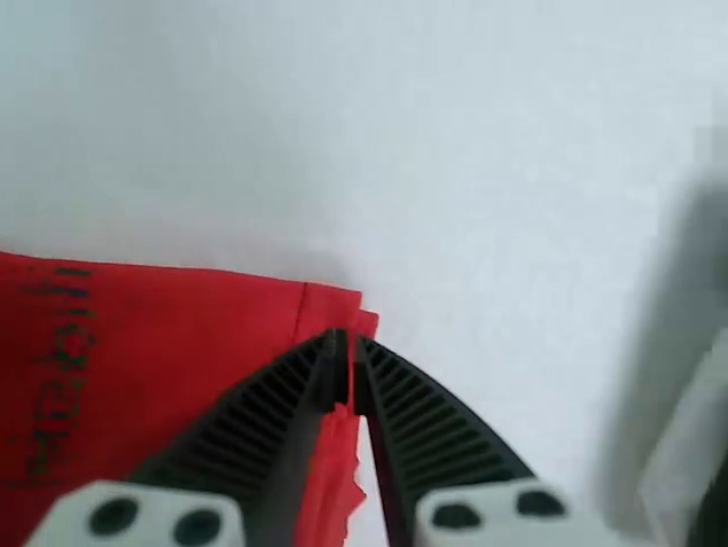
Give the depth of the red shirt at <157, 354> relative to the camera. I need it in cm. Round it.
15 centimeters

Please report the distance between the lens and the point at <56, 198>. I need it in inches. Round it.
6 inches

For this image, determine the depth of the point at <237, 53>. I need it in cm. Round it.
16 centimeters

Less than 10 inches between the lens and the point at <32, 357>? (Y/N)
Y

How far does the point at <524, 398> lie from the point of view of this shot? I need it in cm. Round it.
17 centimeters

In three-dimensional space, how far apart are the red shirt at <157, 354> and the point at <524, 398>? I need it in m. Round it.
0.11 meters

